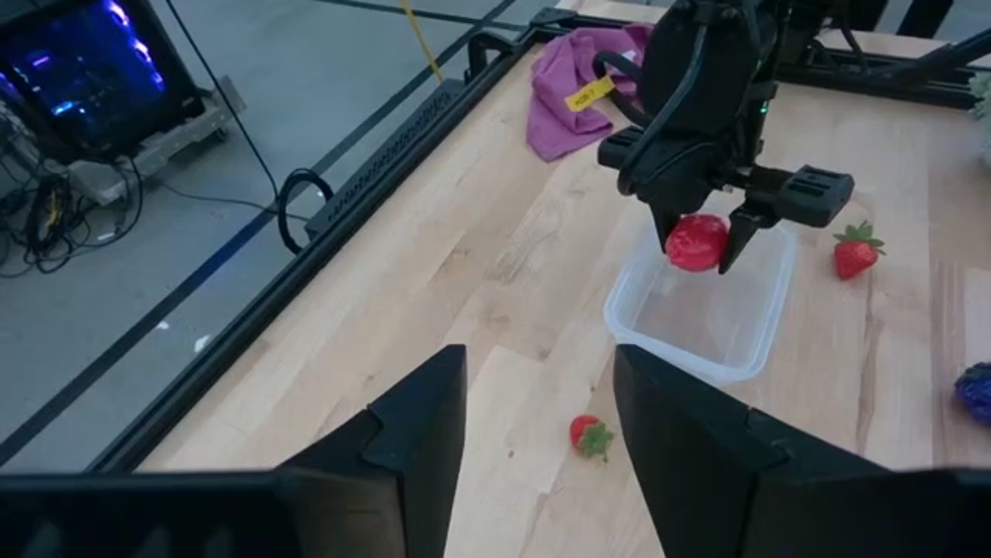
After spinning the image half a turn, is the strawberry at [858, 247] on the left-hand side?
Answer:
yes
To drag a cursor across this photo from the red fruit at [700, 234] to the strawberry at [858, 247], which way would you move the mouse, right or left?
Answer:
right
